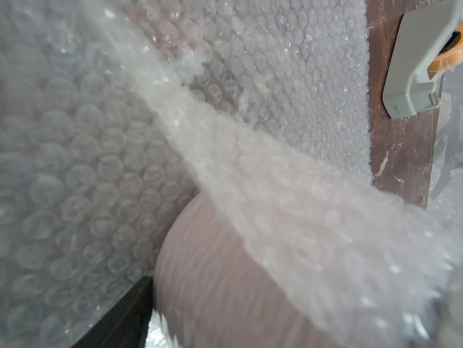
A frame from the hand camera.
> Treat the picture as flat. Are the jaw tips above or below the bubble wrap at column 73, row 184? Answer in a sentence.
In the picture, the jaw tips are below the bubble wrap at column 73, row 184.
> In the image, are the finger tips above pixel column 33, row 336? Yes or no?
Yes.
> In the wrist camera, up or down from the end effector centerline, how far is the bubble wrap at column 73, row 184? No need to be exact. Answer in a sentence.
The tool-frame vertical offset from the gripper line to the bubble wrap at column 73, row 184 comes out to 0.05 m up.
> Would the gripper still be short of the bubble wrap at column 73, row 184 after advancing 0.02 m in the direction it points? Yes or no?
No.
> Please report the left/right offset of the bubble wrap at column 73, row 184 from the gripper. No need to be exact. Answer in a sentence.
The left/right displacement of the bubble wrap at column 73, row 184 relative to the tool tip is 0.06 m to the left.
